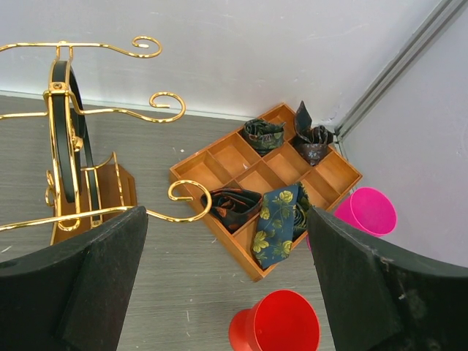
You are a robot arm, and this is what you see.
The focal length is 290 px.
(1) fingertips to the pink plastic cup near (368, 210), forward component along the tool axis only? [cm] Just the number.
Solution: 19.6
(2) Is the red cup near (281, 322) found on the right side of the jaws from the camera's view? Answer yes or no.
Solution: Yes.
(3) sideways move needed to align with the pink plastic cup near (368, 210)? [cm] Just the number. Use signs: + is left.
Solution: -24.3
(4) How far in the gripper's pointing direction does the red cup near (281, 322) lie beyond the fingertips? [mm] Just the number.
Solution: 23
